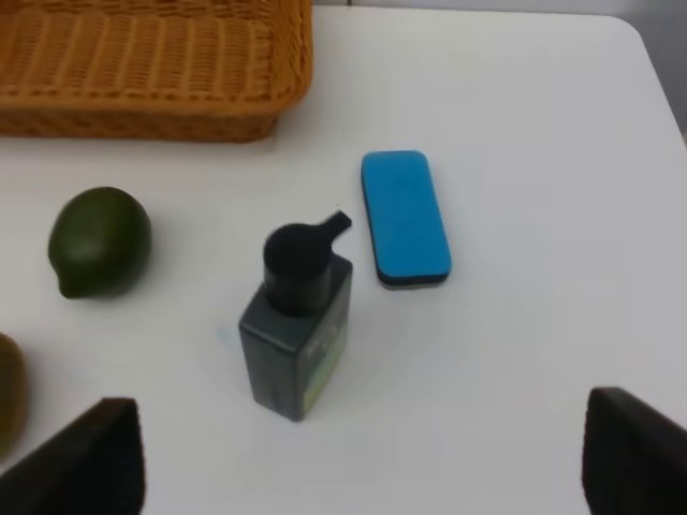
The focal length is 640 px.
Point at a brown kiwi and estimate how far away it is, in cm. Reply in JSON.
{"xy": [15, 385], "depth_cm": 36.0}
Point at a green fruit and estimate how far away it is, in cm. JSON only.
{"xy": [99, 249], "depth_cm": 38.7}
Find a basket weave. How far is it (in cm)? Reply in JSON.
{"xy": [199, 70], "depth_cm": 52.8}
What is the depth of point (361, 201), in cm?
46.9
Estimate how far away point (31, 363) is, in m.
0.391
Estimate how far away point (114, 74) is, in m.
0.521
